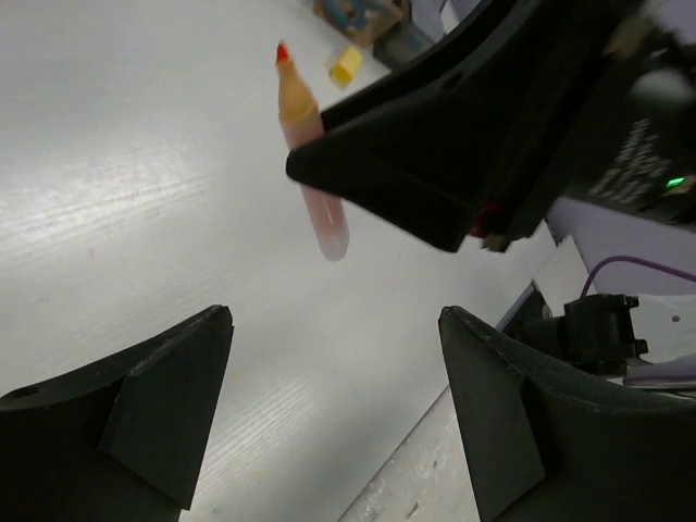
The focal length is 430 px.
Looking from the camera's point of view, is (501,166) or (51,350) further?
(51,350)

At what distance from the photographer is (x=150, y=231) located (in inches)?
11.12

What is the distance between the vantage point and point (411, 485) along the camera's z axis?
14.65 inches

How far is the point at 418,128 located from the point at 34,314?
227mm

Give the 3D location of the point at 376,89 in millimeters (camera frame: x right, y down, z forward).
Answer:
(11, -75, 179)

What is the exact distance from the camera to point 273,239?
34.4 centimetres

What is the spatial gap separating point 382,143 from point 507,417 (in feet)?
0.347

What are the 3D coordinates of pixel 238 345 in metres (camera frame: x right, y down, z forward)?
(-0.080, 0.056, 0.304)

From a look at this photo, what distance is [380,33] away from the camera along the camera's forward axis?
46.3 centimetres

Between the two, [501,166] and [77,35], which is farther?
[77,35]

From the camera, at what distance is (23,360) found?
0.224m

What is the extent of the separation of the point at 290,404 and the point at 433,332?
7.28 inches

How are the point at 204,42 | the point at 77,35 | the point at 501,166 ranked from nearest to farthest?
the point at 501,166 < the point at 77,35 < the point at 204,42

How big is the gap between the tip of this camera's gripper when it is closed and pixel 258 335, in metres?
0.181

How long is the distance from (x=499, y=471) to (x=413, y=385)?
32.6 centimetres

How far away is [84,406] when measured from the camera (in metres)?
0.069

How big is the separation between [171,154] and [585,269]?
693 millimetres

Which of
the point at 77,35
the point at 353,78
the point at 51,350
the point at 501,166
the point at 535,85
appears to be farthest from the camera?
the point at 353,78

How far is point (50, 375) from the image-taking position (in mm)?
230

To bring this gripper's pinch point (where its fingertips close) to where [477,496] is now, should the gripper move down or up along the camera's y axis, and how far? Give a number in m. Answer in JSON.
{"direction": "down", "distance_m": 0.042}

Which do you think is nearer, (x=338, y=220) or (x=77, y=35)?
(x=338, y=220)

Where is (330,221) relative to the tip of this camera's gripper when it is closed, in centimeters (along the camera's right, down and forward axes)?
(-0.4, -3.8, 5.2)

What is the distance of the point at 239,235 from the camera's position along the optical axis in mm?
326

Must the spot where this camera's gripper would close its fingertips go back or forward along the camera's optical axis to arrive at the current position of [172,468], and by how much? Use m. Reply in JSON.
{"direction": "back", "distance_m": 0.047}

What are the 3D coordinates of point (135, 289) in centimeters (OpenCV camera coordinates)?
(-13.7, 1.4, 26.8)

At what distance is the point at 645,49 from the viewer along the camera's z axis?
11.0 cm

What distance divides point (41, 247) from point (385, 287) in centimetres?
27.5
